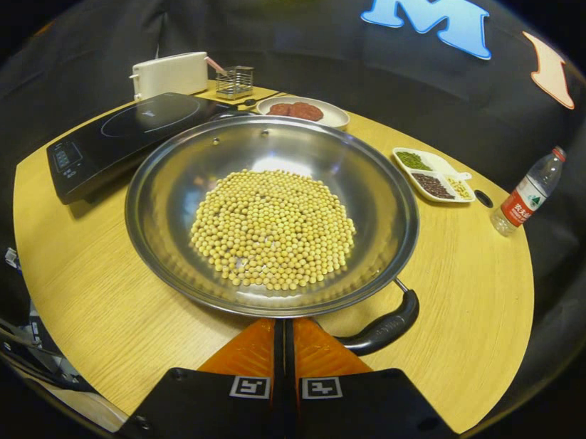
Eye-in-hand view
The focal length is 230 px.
(1) Can you tell how far pixel (330,119) is from the camera? In millimetres, please.
Solution: 493
(2) I wonder if pixel (211,364) is further away from the camera than pixel (354,53).
Solution: No.
(3) Is it the case that pixel (238,68) is closer to the camera than pixel (416,172)?
Solution: No.
(4) quick q: pixel (458,143) farther from cam than pixel (207,228)?
Solution: Yes.
